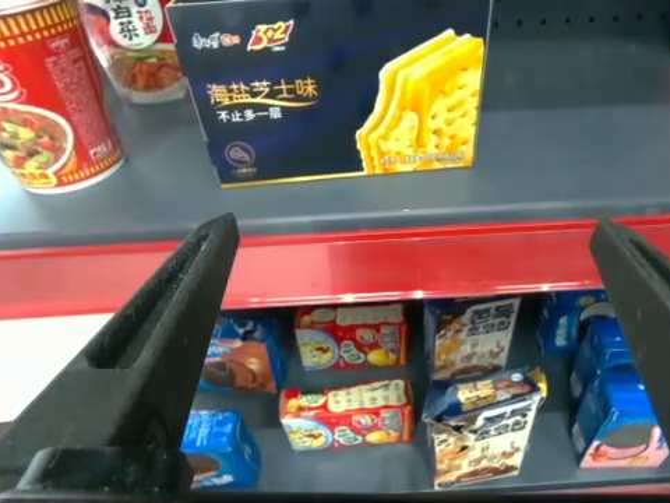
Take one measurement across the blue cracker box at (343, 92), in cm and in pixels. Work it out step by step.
True span ≈ 14.8 cm
Opposite edges: (191, 92), (479, 92)
Apparent span = 479 - 191 = 288 px
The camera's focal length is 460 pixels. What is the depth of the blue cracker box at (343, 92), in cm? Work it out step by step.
Depth = focal length · true span / apparent span = 460 · 14.8 / 288 = 23.6 cm
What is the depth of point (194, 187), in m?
0.271
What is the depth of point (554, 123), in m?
0.322
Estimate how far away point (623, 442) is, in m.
0.468
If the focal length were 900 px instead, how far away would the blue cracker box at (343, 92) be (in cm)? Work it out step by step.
Depth = focal length · true span / apparent span = 900 · 14.8 / 288 = 46.2 cm
